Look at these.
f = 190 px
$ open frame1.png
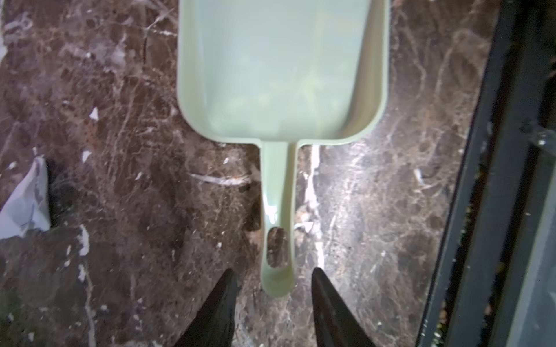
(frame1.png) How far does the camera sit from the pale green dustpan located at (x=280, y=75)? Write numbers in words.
five inches
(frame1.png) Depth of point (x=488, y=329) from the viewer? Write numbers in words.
five inches
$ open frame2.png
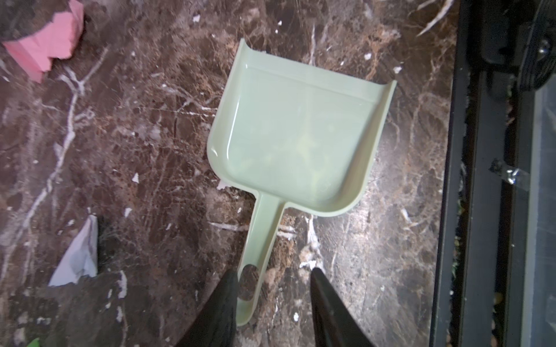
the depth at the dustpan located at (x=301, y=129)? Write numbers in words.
seven inches
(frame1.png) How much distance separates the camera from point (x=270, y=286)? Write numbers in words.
five inches
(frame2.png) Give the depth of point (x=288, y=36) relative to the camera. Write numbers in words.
seven inches
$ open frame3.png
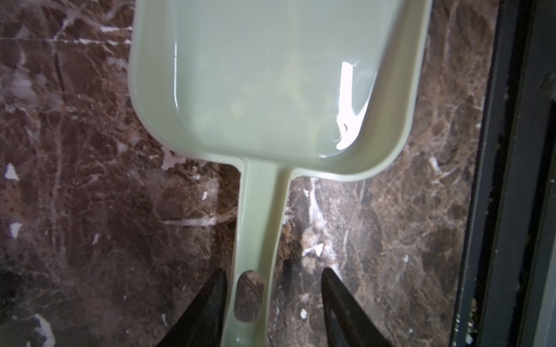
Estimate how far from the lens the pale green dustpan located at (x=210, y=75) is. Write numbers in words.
four inches
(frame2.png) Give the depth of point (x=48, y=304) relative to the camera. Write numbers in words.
seven inches
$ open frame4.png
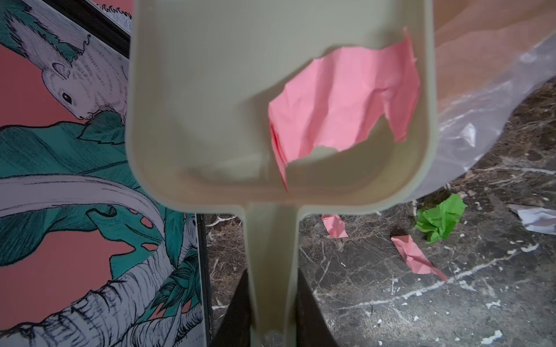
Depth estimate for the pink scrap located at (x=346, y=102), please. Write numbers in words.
three inches
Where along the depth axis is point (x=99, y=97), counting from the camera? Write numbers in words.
fourteen inches
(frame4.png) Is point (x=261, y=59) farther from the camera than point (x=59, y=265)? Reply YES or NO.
NO
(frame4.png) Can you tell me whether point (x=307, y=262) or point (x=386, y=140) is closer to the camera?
point (x=386, y=140)
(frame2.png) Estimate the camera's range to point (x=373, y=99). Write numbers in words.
six inches
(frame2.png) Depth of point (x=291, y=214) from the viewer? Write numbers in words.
six inches
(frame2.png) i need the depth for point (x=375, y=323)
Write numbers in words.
six inches
